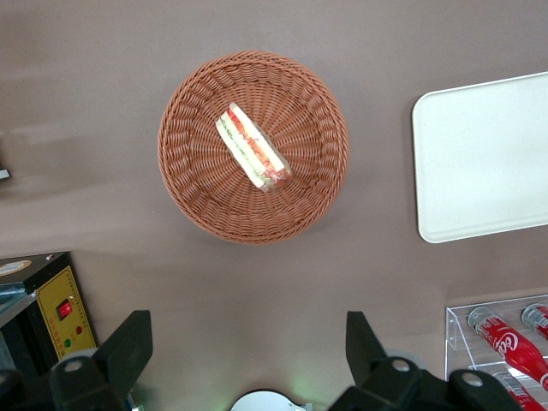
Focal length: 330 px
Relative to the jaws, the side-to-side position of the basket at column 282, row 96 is 1.0 in to the right.
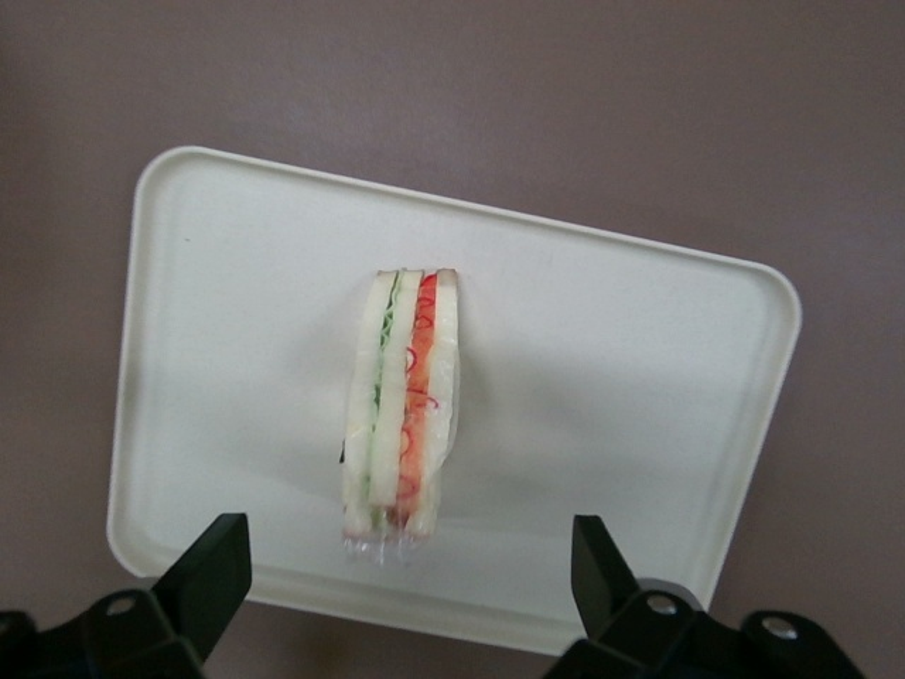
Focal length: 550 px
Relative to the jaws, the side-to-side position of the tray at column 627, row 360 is 4.5 in to the right.
